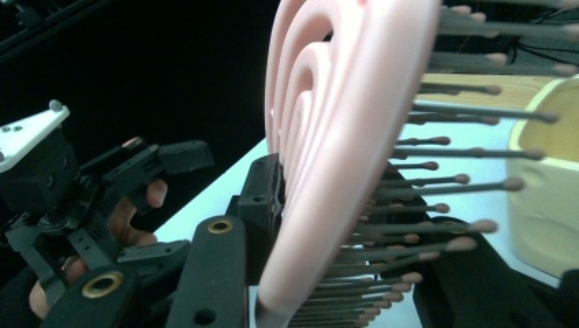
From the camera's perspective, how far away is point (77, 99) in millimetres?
835

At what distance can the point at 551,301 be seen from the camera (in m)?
0.058

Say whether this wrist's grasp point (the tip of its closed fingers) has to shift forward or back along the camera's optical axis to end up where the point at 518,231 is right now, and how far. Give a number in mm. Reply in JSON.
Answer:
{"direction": "forward", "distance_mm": 79}

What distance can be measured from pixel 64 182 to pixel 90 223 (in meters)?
0.033

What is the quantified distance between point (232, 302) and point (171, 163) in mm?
209

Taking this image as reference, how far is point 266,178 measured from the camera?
0.094 metres

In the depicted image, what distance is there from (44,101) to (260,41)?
0.703 m

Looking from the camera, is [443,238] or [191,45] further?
[191,45]

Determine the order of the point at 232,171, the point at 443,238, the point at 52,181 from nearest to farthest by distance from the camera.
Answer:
the point at 443,238 < the point at 52,181 < the point at 232,171

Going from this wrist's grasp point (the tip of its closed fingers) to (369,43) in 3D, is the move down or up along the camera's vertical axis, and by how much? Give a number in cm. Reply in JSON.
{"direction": "up", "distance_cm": 2.5}

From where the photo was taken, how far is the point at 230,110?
111.4 centimetres

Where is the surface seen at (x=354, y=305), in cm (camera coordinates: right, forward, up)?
(1.8, 8.0, -3.8)

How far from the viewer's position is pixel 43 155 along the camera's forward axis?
181 millimetres

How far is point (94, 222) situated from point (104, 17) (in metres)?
0.870

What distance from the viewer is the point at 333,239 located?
0.165 feet

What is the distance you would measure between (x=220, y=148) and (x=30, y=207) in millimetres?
967

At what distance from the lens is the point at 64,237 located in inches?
7.24

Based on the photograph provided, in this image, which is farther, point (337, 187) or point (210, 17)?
point (210, 17)

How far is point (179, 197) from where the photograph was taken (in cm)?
106.1

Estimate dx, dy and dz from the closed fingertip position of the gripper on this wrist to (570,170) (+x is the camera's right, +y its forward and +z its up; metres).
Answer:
(0.125, 0.028, 0.006)

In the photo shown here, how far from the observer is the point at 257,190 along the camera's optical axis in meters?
0.087

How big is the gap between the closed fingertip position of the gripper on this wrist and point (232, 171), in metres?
0.406

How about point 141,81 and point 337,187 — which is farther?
point 141,81

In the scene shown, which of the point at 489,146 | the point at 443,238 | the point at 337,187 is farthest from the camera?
the point at 489,146

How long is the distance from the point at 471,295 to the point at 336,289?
0.031m

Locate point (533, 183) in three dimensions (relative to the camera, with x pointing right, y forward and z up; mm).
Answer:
(131, 158, -10)

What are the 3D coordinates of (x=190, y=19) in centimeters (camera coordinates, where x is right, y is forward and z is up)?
(-31.3, 94.5, 46.4)
